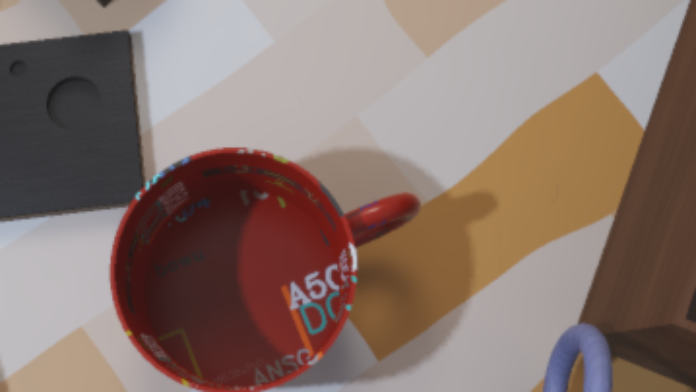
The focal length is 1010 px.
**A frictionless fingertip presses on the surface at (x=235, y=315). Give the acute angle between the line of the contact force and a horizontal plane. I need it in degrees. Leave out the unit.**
90

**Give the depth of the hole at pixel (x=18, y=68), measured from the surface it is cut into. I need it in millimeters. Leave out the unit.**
3

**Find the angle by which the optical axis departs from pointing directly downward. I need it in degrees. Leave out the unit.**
11

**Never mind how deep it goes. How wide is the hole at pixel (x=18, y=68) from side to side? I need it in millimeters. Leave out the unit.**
8

